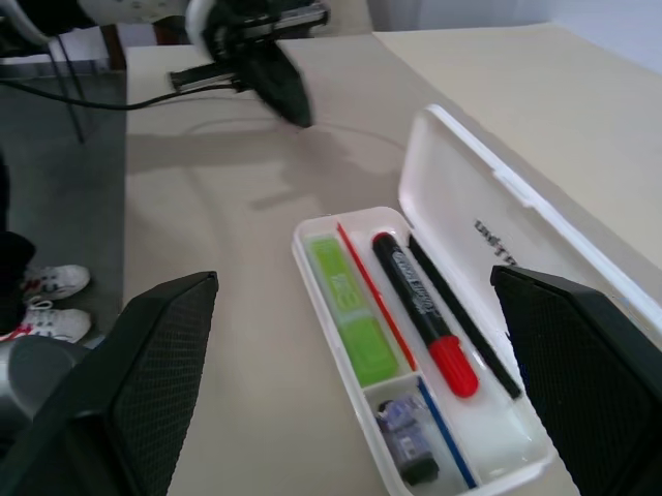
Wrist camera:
Input: Check whether point (249,277) lies at a greater depth than point (580,397).
Output: yes
Input: Which object lies further away from the lens, point (557,434) or point (517,226)?
Output: point (517,226)
Input: Which is closer: point (400,419), point (463,112)?
Output: point (400,419)
Input: distance camera point (191,141)
Output: 398 millimetres
